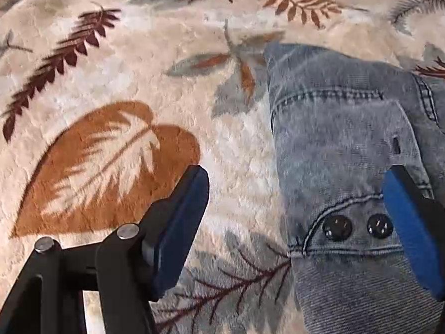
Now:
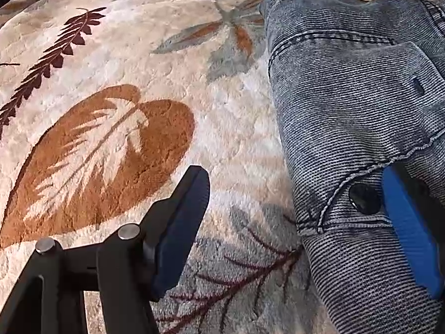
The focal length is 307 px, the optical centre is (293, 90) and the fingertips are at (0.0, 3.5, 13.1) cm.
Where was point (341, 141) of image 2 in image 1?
[324, 183]
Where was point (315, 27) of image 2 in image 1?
[314, 86]
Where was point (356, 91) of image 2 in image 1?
[344, 142]
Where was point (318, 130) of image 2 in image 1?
[307, 174]
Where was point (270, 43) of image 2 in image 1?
[273, 94]
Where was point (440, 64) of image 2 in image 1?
[417, 133]
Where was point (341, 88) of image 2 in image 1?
[331, 140]
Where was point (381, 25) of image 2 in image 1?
[373, 83]
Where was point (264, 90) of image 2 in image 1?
[261, 134]
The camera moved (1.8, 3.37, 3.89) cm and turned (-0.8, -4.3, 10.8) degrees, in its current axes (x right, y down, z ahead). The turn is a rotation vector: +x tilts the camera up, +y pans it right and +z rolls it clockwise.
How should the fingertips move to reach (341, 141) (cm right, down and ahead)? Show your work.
Same point in image 1: (324, 183)
Lens distortion: too large to triangulate
Estimated depth ≈ 12.9 cm
Right of the camera = (x - centre x) · depth / focal length = (341 - 293) · 12.9 / 307 = 2.0 cm
Down from the camera = (y - centre y) · depth / focal length = (141 - 90) · 12.9 / 307 = 2.1 cm
From the fingertips = (right, down, depth) - fingertips = (2.0, 2.1, 12.9) - (0.0, 3.5, 13.1) = (2.0, -1.4, -0.2) cm
Between the fingers? maybe
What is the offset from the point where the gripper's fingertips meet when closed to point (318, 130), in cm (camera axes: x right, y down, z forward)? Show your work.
Same point in image 1: (307, 174)
Lens distortion: too large to triangulate
Estimated depth ≈ 13.5 cm
Right of the camera = (x - centre x) · depth / focal length = (318 - 293) · 13.5 / 307 = 1.1 cm
Down from the camera = (y - centre y) · depth / focal length = (130 - 90) · 13.5 / 307 = 1.8 cm
From the fingertips = (right, down, depth) - fingertips = (1.1, 1.8, 13.5) - (0.0, 3.5, 13.1) = (1.1, -1.7, 0.4) cm
Between the fingers? maybe
